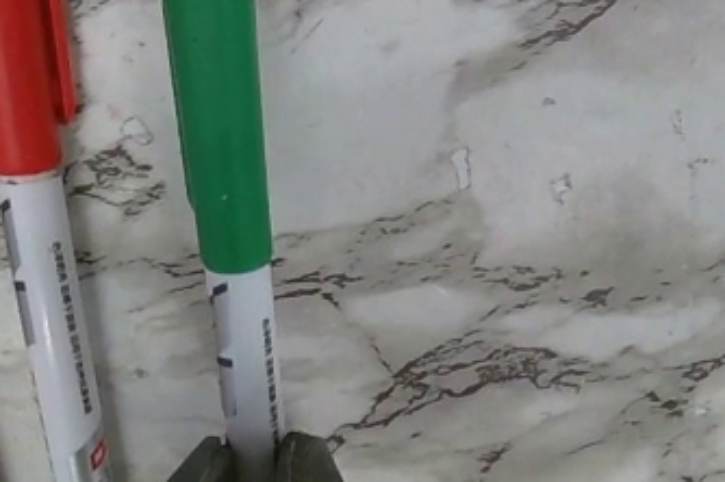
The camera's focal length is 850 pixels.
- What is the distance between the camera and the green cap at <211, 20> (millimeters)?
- 107 mm
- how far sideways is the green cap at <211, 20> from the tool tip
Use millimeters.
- left: 4 mm
